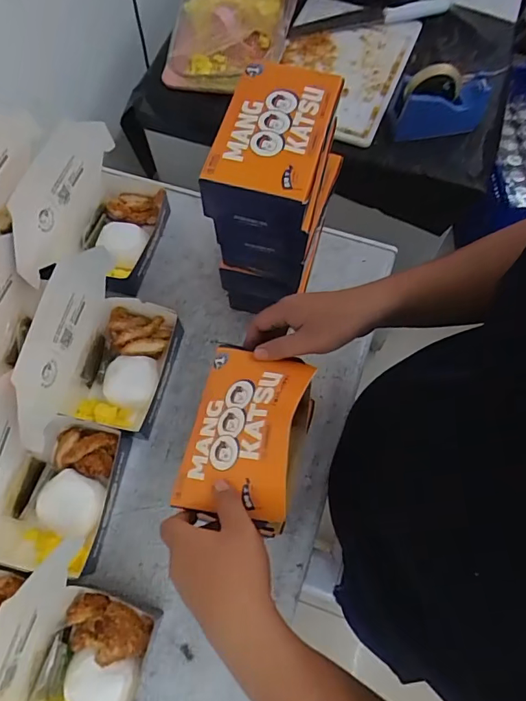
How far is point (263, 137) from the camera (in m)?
0.481
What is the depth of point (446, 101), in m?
0.791
